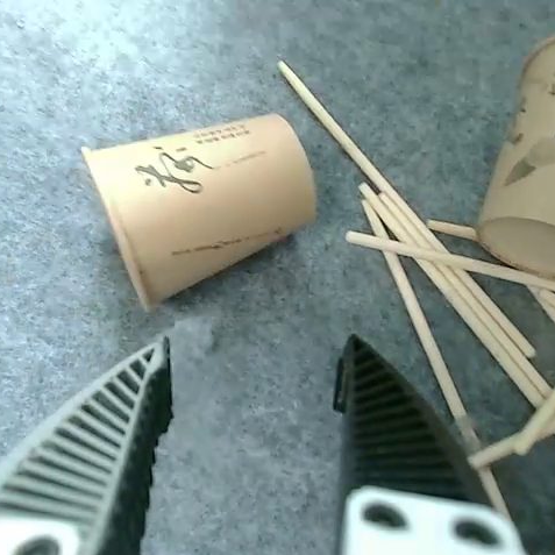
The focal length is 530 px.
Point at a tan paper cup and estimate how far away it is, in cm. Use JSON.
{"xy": [201, 197], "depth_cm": 18.3}
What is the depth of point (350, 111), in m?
0.252
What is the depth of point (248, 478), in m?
0.230
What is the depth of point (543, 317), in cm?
24.1
